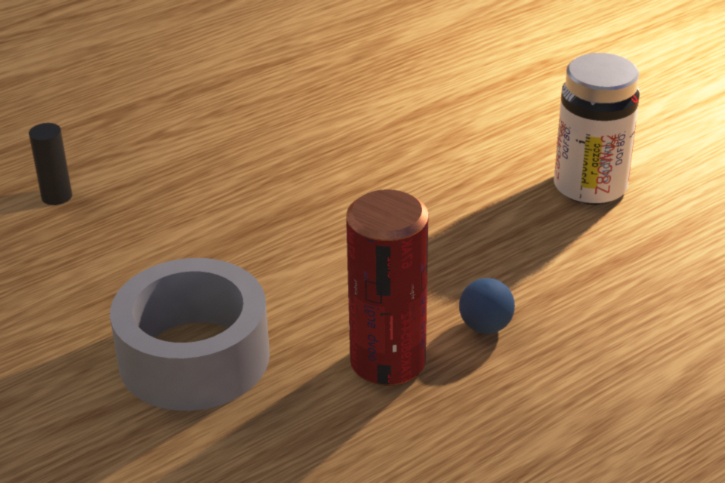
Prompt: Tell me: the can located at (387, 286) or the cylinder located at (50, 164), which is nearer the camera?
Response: the can

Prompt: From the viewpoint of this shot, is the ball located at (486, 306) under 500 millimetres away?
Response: no

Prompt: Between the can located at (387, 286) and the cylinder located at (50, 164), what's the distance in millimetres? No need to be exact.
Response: approximately 350 millimetres

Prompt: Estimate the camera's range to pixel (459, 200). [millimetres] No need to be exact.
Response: approximately 1112 millimetres

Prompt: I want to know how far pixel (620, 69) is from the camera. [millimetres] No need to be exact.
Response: approximately 1054 millimetres

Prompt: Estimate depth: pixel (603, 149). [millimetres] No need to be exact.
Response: approximately 1064 millimetres

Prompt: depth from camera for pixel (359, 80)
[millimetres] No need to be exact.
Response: approximately 1265 millimetres

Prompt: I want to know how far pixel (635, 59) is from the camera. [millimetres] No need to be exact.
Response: approximately 1288 millimetres

